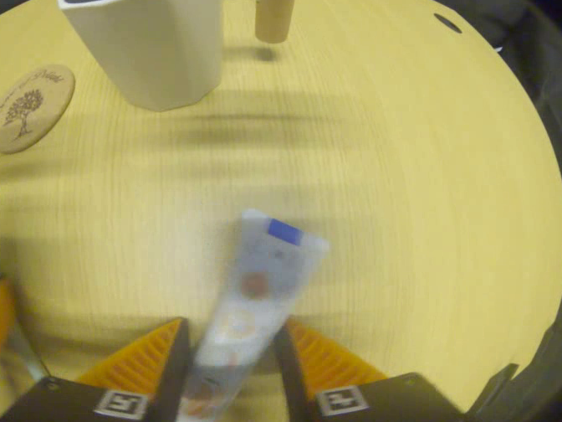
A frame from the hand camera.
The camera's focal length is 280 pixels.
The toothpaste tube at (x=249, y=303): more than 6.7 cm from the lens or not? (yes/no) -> Yes
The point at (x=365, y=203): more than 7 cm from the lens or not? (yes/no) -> Yes
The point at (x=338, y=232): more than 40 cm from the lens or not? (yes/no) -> No
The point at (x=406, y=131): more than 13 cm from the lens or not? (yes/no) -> Yes
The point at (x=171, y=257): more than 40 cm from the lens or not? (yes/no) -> No
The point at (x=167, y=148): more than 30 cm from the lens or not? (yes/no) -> No
